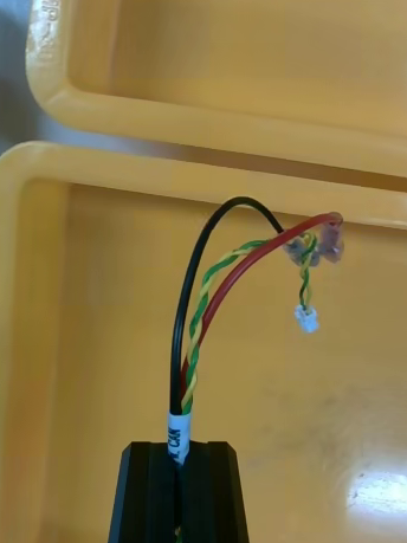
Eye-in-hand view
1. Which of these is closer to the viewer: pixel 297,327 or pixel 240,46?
Pixel 240,46
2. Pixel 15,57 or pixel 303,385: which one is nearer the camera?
Pixel 15,57
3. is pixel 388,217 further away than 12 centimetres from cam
Yep
